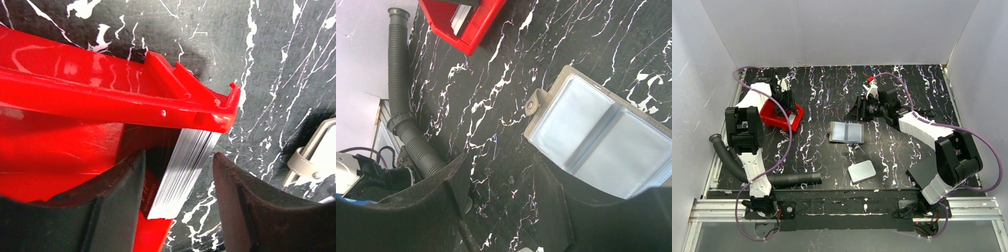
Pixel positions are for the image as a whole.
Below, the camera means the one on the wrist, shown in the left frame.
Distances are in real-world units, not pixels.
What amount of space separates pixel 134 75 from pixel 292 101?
0.172 meters

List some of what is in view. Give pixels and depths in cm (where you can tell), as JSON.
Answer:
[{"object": "credit cards", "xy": [186, 170], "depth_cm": 14.1}, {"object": "red tray", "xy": [68, 78]}]

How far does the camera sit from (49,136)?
0.158 m

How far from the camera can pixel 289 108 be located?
0.738ft

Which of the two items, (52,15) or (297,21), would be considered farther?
(297,21)

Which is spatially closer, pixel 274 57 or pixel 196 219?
pixel 274 57

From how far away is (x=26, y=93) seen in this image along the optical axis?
64 millimetres

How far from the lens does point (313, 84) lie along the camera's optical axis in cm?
21.5

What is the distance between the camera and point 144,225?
0.161 meters

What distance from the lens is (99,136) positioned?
0.558 feet

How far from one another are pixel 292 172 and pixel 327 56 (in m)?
0.142

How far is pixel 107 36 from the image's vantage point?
0.447ft

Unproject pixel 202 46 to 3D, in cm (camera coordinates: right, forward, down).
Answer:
(2.4, 15.8, -5.6)

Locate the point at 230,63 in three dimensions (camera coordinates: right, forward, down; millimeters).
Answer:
(48, 172, -48)

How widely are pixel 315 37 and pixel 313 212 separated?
197 millimetres

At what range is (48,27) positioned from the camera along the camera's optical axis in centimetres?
12.5

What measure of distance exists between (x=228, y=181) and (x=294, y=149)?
0.716 ft

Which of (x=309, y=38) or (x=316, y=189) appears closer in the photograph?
(x=309, y=38)
